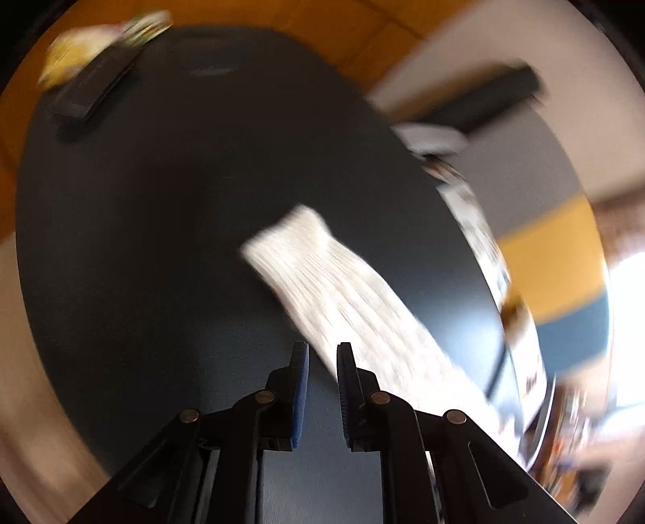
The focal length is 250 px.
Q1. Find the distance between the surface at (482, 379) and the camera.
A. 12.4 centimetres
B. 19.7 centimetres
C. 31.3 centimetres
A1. C. 31.3 centimetres

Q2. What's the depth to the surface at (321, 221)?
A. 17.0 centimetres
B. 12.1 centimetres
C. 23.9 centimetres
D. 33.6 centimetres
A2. C. 23.9 centimetres

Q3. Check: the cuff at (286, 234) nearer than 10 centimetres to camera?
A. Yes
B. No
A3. B. No

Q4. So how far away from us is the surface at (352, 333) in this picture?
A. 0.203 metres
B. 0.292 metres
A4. A. 0.203 metres

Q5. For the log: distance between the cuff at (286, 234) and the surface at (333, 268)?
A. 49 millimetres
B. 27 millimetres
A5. A. 49 millimetres

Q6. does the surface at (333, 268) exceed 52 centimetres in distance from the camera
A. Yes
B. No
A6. B. No

